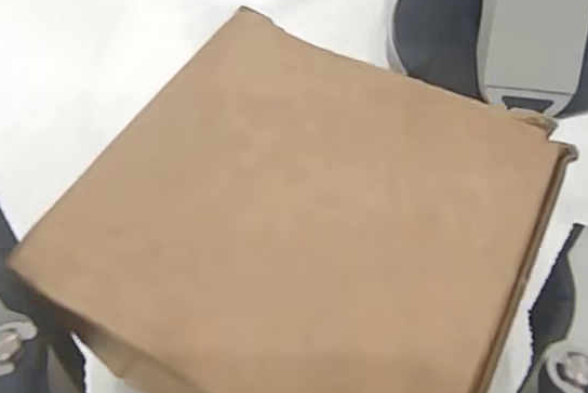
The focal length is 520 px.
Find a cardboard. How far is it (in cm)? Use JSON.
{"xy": [305, 245], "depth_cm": 9.5}
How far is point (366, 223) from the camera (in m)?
0.097
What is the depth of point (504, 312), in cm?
9.1
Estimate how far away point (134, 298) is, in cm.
8.8
